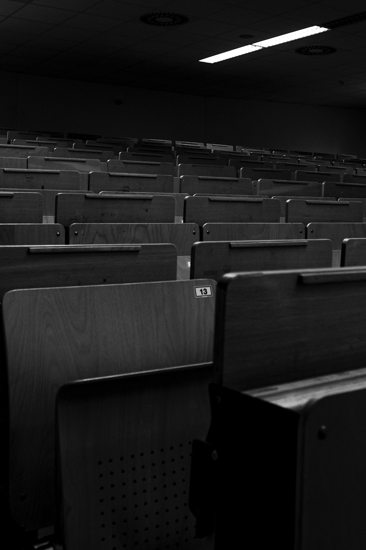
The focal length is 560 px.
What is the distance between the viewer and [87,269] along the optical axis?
1.26 meters

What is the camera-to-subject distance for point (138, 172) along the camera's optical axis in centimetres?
360

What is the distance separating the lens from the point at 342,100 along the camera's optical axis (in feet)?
37.3

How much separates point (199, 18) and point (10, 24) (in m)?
2.32

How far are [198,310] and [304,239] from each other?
89 centimetres

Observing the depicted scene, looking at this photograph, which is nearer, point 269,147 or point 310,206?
point 310,206

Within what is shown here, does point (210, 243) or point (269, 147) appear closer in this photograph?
point (210, 243)

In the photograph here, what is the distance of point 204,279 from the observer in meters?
1.10

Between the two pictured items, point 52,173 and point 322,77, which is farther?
point 322,77

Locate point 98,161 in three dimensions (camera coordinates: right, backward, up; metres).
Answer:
(-0.53, -3.54, 0.72)

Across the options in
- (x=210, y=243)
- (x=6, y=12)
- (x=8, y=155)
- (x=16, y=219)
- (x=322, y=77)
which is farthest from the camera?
(x=322, y=77)

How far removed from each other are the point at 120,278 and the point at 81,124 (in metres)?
9.49

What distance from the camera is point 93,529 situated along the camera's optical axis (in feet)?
2.76

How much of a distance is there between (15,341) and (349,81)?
9.67 meters

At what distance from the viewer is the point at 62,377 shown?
95 centimetres

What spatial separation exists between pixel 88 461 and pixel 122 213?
137 cm

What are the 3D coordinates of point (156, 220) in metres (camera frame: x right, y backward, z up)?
(-0.10, -2.25, 0.22)

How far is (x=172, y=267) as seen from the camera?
1393mm

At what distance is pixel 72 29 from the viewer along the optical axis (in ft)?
22.6

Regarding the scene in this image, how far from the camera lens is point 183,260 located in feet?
5.77

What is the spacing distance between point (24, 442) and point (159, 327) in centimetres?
30

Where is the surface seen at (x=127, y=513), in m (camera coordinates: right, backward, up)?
(-0.09, -0.87, -0.37)

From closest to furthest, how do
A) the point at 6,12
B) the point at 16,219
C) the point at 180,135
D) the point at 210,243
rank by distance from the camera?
the point at 210,243
the point at 16,219
the point at 6,12
the point at 180,135
